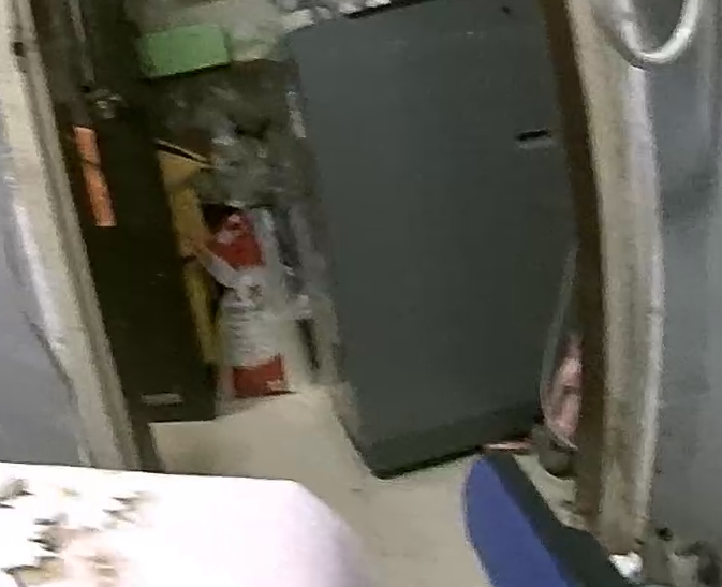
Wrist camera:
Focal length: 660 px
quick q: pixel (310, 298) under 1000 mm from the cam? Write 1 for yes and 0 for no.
0

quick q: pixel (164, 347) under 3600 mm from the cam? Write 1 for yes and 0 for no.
1

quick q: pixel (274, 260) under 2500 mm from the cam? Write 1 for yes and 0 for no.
1

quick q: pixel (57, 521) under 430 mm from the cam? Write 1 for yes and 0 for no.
1

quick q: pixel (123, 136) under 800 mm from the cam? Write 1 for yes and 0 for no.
0

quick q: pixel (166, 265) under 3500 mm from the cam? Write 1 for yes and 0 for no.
1

